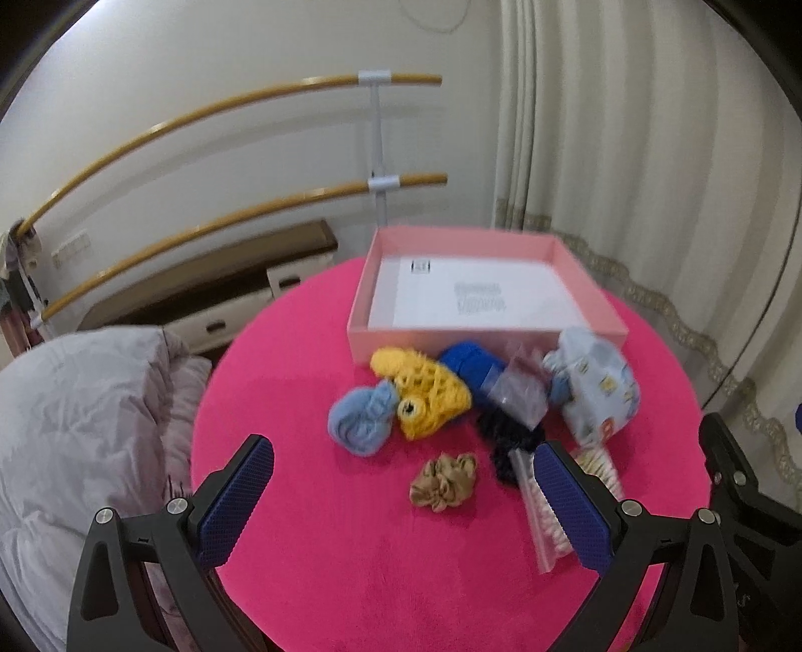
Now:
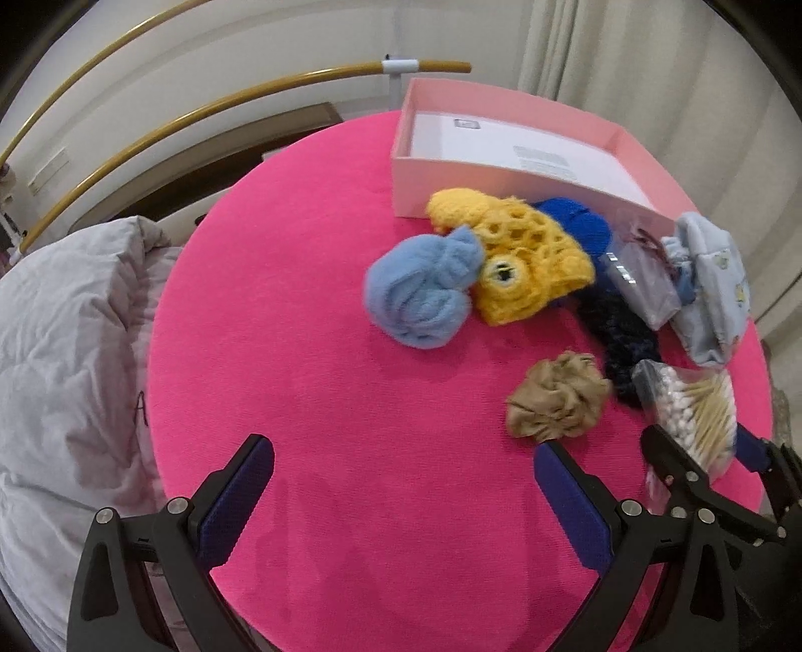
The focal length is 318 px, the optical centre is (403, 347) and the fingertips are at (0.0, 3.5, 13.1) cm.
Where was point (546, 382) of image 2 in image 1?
[428, 473]
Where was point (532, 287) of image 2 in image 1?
[429, 415]
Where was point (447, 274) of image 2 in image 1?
[372, 413]
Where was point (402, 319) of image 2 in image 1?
[348, 439]
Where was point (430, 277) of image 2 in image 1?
[362, 415]
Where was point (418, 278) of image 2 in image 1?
[354, 416]
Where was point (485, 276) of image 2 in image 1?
[398, 411]
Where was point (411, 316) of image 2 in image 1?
[352, 438]
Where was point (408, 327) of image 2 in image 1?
[352, 444]
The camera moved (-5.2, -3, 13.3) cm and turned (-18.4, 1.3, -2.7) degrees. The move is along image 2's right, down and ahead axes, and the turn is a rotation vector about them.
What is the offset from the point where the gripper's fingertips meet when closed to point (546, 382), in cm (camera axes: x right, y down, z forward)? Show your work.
In image 1: (428, 473)
Lens distortion: too large to triangulate
Estimated depth: about 12.4 cm
Right of the camera: about 6.0 cm
Down from the camera: about 1.5 cm
From the fingertips = (right, down, depth) - fingertips = (6.0, 1.5, 12.4) - (0.0, 3.5, 13.1) = (6.0, -2.0, -0.7) cm
Is that point where the fingertips would close? no
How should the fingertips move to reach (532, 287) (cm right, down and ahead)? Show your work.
In image 1: (429, 415)
Lens distortion: too large to triangulate
Estimated depth: about 14.7 cm
Right of the camera: about 6.4 cm
Down from the camera: about -3.0 cm
From the fingertips = (right, down, depth) - fingertips = (6.4, -3.0, 14.7) - (0.0, 3.5, 13.1) = (6.4, -6.5, 1.6) cm
Is that point where the fingertips would close? no
